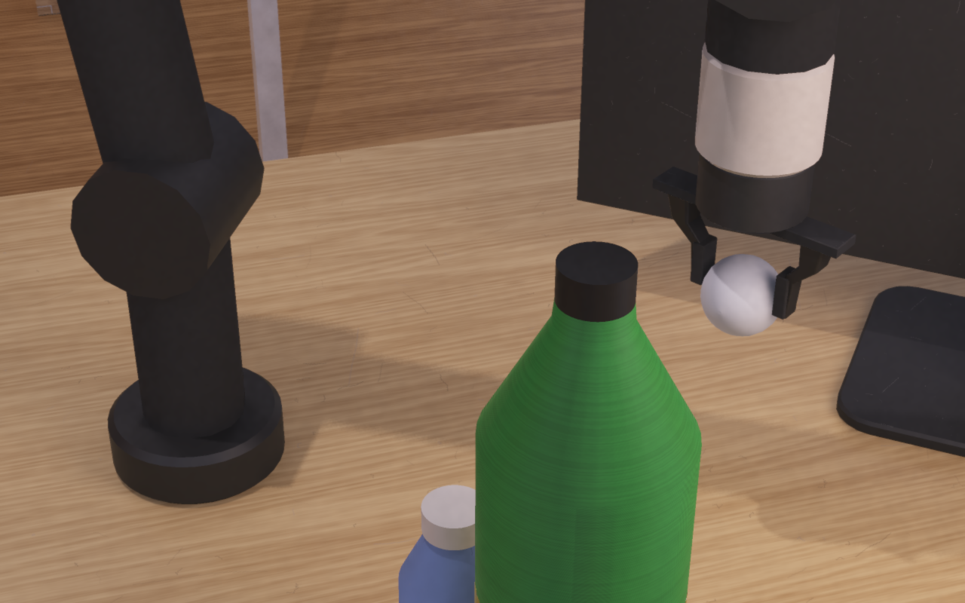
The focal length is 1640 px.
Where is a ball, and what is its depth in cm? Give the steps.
Location: (739, 295)
Opposite edges: (738, 335), (739, 254)
Apparent size = √((739 − 738)² + (335 − 254)²) = 81 px
Physical size ≈ 4.2 cm
Distance = focal length × physical size ÷ apparent size = 1640 × 4.2 ÷ 81 = 85.0 cm
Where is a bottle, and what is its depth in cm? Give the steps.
Location: (586, 454)
Opposite edges: (476, 422), (696, 422)
Apparent size = 696 − 476 = 220 px
Physical size ≈ 8.5 cm
Distance = focal length × physical size ÷ apparent size = 1640 × 8.5 ÷ 220 = 63.4 cm
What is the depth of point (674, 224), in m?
1.227
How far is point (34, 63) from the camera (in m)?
3.269
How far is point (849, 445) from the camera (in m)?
1.005
